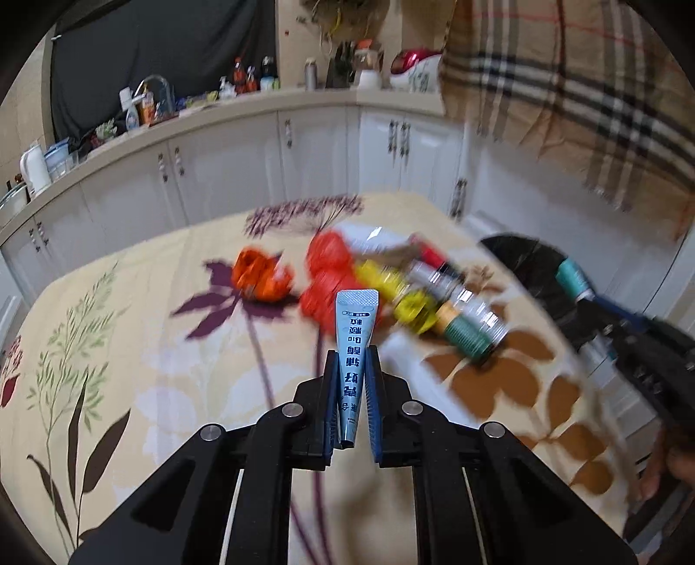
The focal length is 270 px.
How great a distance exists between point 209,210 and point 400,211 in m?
0.921

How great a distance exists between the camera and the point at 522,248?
0.462m

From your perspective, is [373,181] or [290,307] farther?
[373,181]

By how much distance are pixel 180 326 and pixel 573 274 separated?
1.106 ft

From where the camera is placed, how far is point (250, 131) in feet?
2.731

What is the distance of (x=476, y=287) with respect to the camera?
9.36 inches

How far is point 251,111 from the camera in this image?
765 millimetres

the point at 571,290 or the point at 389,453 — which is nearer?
the point at 389,453

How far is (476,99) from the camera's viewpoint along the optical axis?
43.4 centimetres

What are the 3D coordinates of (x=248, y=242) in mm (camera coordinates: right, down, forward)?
(-125, -59, 302)

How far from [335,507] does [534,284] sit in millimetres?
560

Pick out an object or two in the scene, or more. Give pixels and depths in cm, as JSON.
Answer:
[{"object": "floral tablecloth", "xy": [130, 348], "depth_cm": 18.2}, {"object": "orange bag", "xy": [261, 276], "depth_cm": 21.4}, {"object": "light blue tube", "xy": [355, 330], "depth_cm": 13.1}]

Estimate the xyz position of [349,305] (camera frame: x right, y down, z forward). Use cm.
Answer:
(-0.1, 0.7, 14.5)

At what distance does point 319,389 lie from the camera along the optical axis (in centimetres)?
9.2

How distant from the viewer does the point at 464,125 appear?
54.9 cm

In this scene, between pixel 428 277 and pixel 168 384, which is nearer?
pixel 168 384

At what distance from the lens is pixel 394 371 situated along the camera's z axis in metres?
0.172

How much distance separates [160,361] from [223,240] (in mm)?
183
